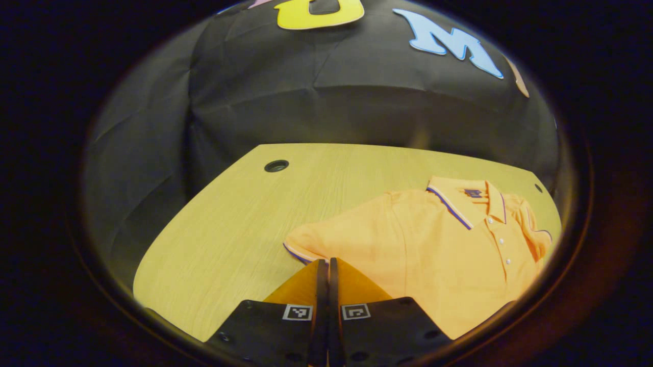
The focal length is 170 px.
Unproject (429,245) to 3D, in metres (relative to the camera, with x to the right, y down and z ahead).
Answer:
(0.121, 0.078, 0.155)

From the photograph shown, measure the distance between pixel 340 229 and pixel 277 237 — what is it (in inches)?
3.03

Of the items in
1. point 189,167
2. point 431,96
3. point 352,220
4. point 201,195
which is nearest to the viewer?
point 352,220

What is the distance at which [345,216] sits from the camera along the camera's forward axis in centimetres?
20.7

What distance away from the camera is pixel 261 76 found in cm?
37.1

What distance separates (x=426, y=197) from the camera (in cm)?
22.2

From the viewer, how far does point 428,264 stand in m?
0.14

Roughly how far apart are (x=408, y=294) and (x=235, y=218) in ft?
0.81

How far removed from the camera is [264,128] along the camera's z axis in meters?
0.49

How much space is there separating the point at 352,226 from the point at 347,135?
0.34 metres

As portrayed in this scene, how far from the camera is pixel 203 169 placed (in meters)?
0.70

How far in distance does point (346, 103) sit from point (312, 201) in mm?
328

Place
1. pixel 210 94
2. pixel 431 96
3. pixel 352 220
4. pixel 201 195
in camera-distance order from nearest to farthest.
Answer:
pixel 352 220
pixel 201 195
pixel 431 96
pixel 210 94

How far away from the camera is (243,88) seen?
40.3 cm

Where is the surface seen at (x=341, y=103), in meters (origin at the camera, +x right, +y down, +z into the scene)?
(0.038, -0.262, 0.389)

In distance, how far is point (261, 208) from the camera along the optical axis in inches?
9.07

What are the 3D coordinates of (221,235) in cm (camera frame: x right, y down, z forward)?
(-14.7, 7.4, 18.3)

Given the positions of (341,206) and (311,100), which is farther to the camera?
(311,100)

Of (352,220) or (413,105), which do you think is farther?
(413,105)

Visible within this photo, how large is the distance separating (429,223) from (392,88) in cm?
37.6

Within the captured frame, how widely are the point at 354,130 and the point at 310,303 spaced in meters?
0.45

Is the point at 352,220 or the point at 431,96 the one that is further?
the point at 431,96

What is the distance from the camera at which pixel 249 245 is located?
6.74 inches
